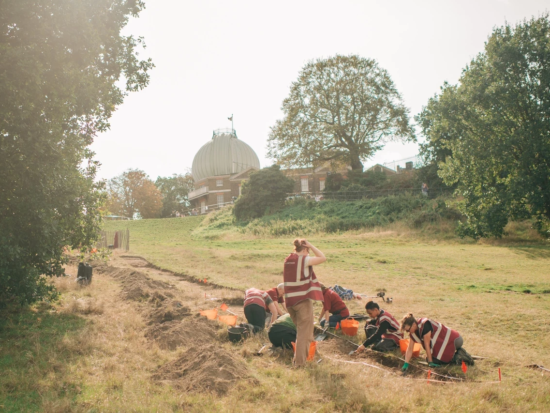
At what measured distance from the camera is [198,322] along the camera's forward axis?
931 cm

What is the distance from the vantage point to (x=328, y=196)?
4461 cm

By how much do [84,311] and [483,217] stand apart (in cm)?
2287

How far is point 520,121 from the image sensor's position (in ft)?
82.5

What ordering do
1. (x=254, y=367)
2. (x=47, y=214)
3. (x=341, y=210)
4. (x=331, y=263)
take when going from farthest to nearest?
(x=341, y=210) → (x=331, y=263) → (x=47, y=214) → (x=254, y=367)

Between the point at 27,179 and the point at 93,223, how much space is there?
2719 mm

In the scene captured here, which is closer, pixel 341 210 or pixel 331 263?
pixel 331 263

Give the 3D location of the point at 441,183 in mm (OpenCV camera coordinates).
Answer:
(15490, -2109, 40730)

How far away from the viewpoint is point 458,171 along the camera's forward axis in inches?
1105

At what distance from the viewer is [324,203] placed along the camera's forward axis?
41.3 meters

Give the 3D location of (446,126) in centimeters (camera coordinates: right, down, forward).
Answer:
(1100, -514, 2812)

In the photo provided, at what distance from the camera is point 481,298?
12.0 meters

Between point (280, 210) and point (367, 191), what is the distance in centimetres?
854

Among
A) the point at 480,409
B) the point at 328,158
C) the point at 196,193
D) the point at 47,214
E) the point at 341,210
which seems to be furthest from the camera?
the point at 196,193

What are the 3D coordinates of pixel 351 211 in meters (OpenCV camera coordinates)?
(6.54, 0.41, 37.60)

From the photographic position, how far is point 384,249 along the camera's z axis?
23.8 meters

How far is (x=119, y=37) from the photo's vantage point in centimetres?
1149

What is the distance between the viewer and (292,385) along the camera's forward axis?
624cm

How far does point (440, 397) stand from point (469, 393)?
0.41 metres

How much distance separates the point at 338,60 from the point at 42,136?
139 feet

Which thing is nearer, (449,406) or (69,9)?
(449,406)

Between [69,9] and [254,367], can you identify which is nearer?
[254,367]

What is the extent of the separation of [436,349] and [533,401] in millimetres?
1736
